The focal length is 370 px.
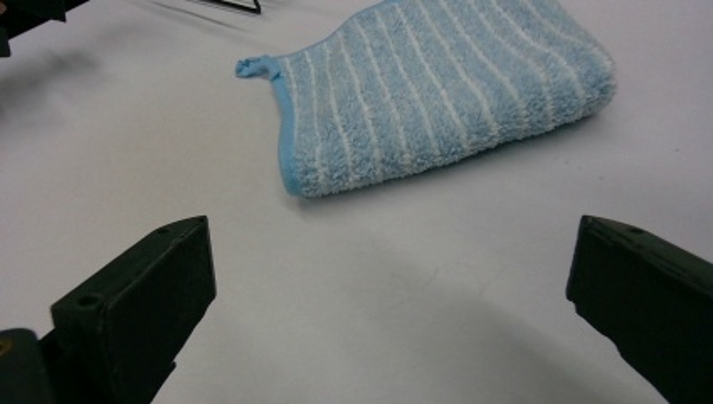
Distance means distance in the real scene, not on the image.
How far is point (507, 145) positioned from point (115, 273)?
16.8cm

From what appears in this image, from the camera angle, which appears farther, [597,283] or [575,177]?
[575,177]

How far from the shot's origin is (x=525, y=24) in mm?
193

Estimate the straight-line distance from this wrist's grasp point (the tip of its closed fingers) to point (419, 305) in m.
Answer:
0.046

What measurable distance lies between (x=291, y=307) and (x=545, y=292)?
98mm

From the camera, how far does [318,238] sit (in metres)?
0.170

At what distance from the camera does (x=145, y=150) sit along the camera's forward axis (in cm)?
24.9

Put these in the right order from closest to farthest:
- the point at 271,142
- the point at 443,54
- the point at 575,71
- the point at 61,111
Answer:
the point at 575,71 → the point at 443,54 → the point at 271,142 → the point at 61,111

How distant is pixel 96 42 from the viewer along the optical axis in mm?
403

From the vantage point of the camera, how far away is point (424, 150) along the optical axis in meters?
0.169

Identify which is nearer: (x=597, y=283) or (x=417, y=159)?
(x=597, y=283)

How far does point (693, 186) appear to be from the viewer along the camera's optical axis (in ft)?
0.473

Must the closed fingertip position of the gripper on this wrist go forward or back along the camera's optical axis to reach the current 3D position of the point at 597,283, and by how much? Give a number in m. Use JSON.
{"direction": "back", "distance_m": 0.032}

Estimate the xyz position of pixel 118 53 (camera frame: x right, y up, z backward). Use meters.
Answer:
(-0.242, 0.151, -0.370)

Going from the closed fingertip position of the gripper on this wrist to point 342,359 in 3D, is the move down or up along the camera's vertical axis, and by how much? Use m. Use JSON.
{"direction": "down", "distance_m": 0.052}

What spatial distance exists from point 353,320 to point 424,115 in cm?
10.1

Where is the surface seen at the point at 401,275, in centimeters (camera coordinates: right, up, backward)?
(1.8, -3.0, -15.0)

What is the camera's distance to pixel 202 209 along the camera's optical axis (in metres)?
0.200

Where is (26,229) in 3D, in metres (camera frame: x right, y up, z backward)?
(-0.204, -0.017, -0.224)

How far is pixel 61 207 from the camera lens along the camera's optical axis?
231mm

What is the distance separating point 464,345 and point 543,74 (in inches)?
4.90

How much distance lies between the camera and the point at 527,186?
6.37 inches

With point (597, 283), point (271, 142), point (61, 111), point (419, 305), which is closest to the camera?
point (597, 283)

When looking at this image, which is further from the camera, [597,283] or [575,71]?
[575,71]

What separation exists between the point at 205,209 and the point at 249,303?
2.67 inches

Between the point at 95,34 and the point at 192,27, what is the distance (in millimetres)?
151

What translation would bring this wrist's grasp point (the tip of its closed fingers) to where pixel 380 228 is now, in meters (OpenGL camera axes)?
(0.003, -0.005, -0.054)
